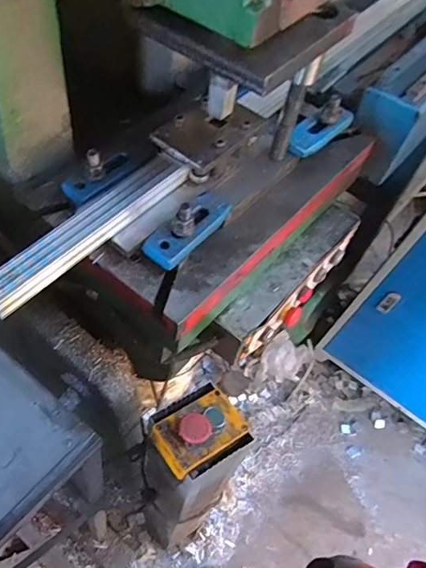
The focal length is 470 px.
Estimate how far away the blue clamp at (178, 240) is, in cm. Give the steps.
Opposite edges: (151, 262), (219, 200)
Real size ≈ 12.4 cm
Apparent size = sqrt((219 - 151)^2 + (262 - 200)^2) = 92 px
Distance = focal length * real size / apparent size = 470 * 12.4 / 92 = 63.3 cm
